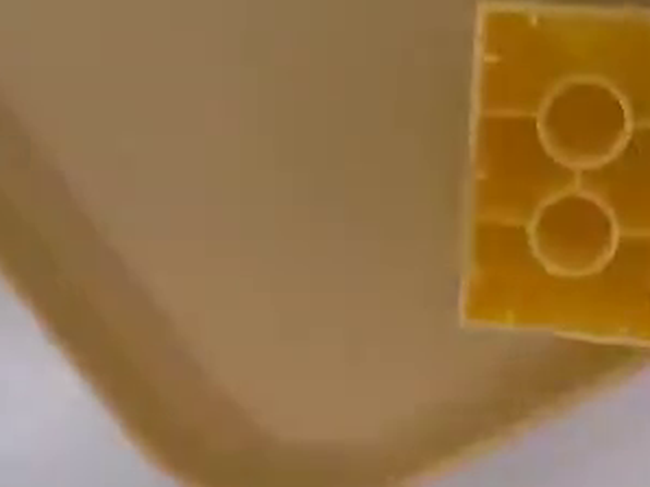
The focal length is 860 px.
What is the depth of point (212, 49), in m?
0.150
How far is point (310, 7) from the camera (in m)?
0.144
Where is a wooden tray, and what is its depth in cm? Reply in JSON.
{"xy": [302, 481], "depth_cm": 17.1}
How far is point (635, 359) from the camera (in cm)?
14.6
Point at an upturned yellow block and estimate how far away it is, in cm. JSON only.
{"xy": [581, 175], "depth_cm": 12.6}
